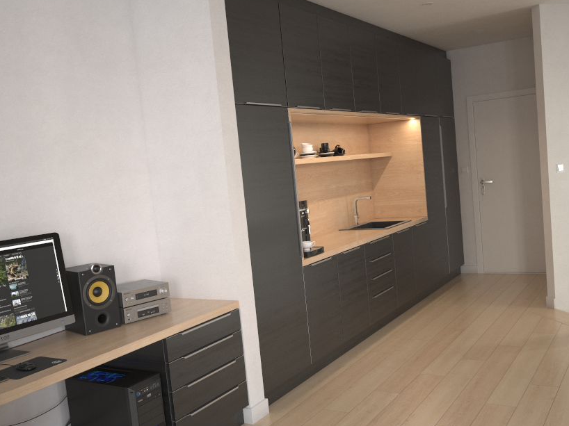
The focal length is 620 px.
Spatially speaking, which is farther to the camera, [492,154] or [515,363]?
[492,154]

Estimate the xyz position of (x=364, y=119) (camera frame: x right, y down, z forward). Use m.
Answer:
(0.76, -0.88, 5.83)

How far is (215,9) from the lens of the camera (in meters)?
3.54

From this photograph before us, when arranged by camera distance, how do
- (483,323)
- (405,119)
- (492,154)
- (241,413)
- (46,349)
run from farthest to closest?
(492,154)
(405,119)
(483,323)
(241,413)
(46,349)

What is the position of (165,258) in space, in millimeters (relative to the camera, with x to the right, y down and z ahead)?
(-742, 284, 3887)

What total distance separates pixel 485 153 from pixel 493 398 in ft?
13.7

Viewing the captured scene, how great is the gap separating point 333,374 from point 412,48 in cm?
351

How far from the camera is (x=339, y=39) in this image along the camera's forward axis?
15.9 ft

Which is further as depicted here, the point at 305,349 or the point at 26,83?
the point at 305,349

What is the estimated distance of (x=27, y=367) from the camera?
261 cm

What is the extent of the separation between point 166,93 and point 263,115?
2.01 feet

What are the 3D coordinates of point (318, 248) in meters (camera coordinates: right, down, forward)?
(0.25, 0.26, 4.51)

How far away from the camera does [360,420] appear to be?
3545mm

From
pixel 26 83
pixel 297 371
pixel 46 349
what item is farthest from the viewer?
pixel 297 371

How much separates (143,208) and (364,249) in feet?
6.60

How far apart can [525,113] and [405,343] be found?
347 cm

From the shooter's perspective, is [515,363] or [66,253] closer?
[66,253]

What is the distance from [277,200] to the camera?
4015 mm

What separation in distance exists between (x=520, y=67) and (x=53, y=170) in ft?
18.1

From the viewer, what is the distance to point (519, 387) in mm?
3791

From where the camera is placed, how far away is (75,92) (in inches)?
135

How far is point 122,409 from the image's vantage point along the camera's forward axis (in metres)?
2.98

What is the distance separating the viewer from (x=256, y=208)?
3805mm
